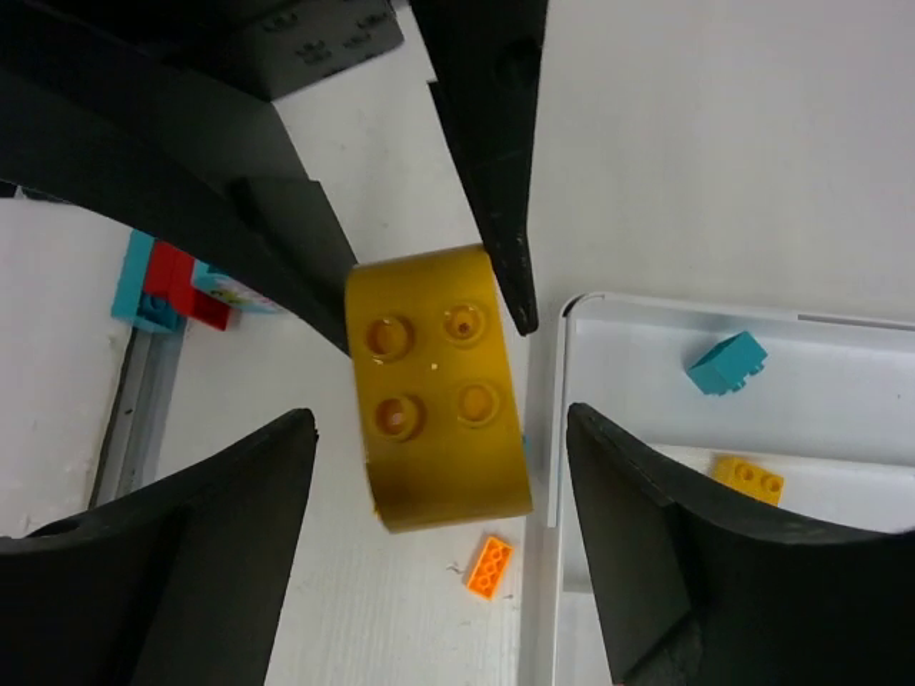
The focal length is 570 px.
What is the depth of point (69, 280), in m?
0.356
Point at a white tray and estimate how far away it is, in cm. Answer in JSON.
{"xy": [824, 418], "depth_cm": 35.0}
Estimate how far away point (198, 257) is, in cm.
11.0
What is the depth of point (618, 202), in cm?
38.7
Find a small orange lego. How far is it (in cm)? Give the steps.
Position in the image: (491, 565)
Endpoints: (478, 594), (502, 542)
Size in the image = √((502 - 478)² + (594 - 542)²) = 57 px
True size ≈ 3.1 cm
Depth = focal length · true size / size in the image = 570 · 3.1 / 57 = 31.0 cm
